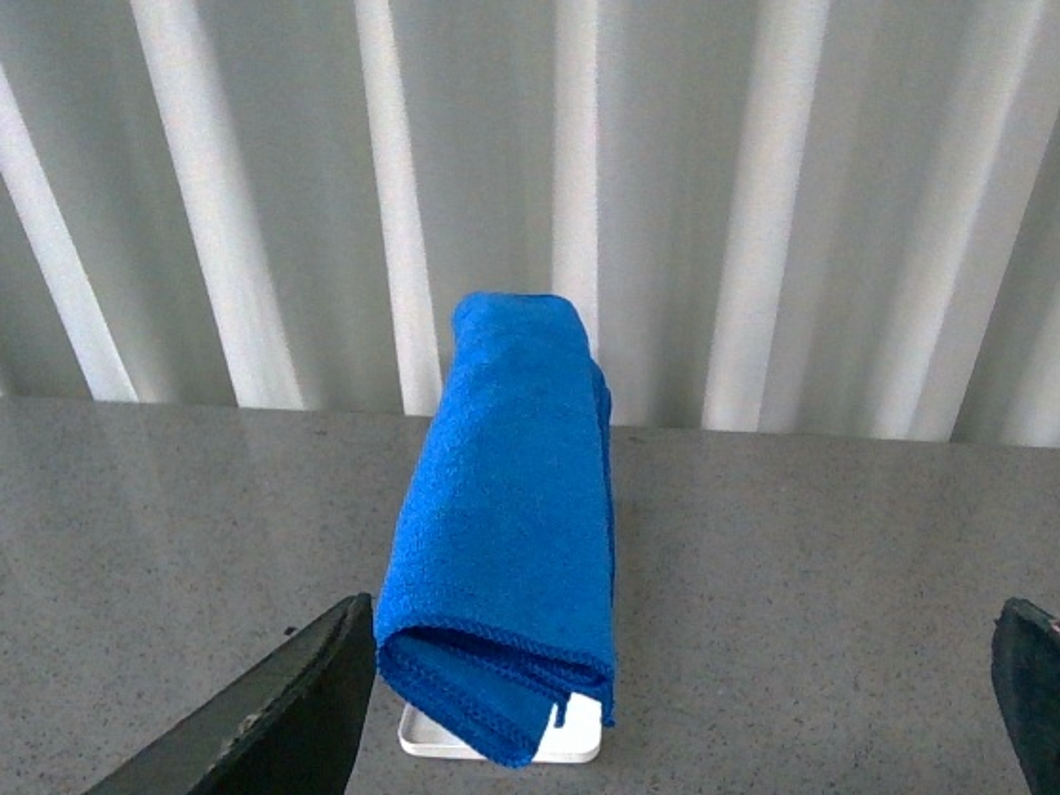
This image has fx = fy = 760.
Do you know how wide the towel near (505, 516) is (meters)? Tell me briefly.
Edge to edge, the towel near (505, 516) spans 0.099 meters.
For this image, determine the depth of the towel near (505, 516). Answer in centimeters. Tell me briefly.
The distance from the camera to the towel near (505, 516) is 32.4 centimeters.
